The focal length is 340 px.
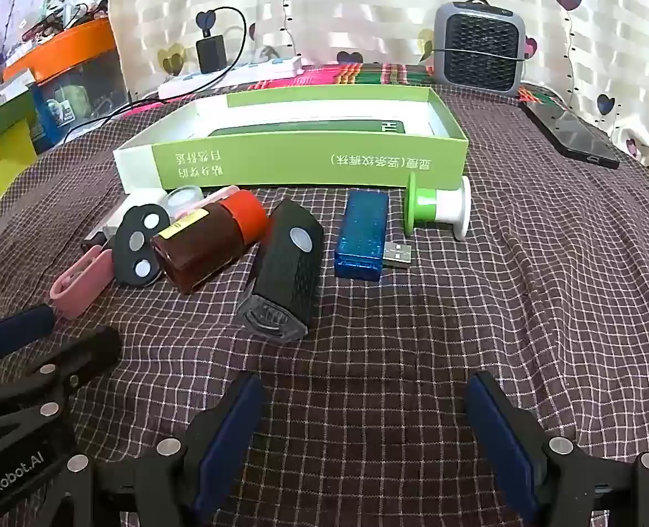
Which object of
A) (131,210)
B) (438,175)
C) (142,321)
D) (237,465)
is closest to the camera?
(237,465)

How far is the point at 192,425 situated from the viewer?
0.080 metres

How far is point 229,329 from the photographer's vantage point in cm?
13.6

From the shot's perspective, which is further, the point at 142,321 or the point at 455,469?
the point at 142,321

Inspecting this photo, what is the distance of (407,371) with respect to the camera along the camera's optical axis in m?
0.117

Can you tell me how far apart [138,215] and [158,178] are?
5.6cm

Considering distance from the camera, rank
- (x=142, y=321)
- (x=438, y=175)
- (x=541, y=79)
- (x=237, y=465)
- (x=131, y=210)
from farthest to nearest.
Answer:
(x=541, y=79) > (x=438, y=175) > (x=131, y=210) > (x=142, y=321) > (x=237, y=465)

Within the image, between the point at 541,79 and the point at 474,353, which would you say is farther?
the point at 541,79

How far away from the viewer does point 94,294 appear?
159mm

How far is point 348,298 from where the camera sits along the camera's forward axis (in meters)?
0.147

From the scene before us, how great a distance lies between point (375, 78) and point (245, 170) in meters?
0.348

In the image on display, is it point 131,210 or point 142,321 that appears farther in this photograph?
point 131,210

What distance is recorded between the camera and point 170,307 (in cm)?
15.1

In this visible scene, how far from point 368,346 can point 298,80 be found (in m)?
0.463

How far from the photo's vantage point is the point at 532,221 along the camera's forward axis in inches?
6.97

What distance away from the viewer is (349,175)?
0.202 m

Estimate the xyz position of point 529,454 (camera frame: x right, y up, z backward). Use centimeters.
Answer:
(4.7, -4.4, -6.0)

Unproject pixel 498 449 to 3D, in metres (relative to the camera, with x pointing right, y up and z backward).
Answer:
(0.046, -0.049, -0.073)

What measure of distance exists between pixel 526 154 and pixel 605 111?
0.459m

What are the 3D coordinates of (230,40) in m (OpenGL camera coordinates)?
(-0.192, 0.431, -0.541)

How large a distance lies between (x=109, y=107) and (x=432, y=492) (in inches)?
31.36

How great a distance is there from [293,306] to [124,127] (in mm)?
396

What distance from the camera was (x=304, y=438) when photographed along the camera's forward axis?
104mm
